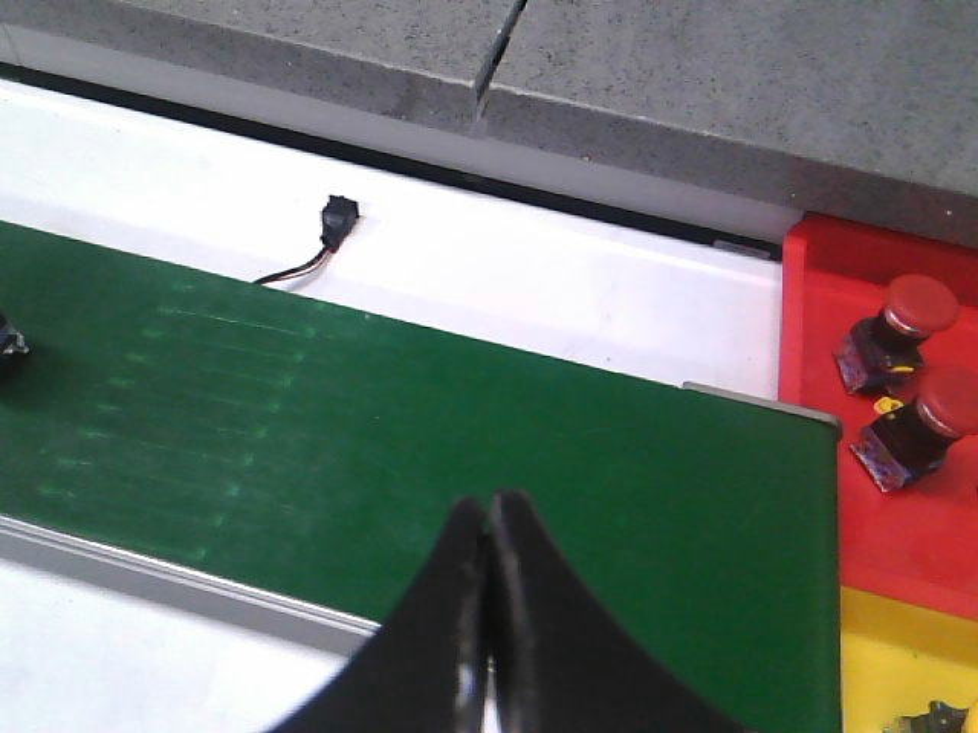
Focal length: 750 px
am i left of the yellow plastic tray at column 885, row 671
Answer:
yes
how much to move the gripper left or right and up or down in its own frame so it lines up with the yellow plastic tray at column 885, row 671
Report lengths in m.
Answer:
right 0.186m / down 0.195m
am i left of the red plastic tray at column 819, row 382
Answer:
yes
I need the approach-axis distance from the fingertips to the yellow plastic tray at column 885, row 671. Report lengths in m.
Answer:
0.178m
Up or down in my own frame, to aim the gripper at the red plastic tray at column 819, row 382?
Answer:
down
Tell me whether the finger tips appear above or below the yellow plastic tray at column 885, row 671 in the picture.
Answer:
above
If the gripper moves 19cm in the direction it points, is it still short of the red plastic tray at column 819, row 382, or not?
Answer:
yes
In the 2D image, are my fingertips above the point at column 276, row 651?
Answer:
yes
